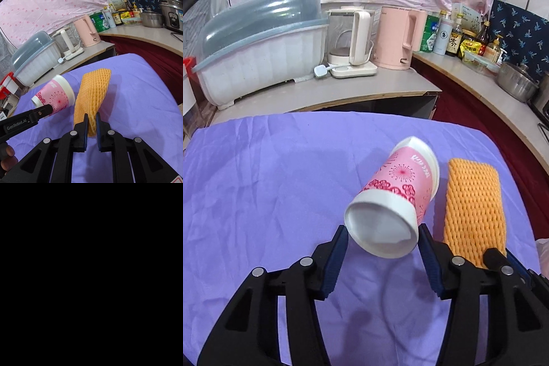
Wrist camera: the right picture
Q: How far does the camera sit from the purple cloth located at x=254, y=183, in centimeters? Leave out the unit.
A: 18
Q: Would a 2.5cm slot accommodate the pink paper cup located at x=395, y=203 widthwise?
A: no
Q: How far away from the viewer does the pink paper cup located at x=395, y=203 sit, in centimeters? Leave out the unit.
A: 10
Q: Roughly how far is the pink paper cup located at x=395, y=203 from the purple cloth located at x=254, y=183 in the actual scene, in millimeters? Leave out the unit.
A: 190
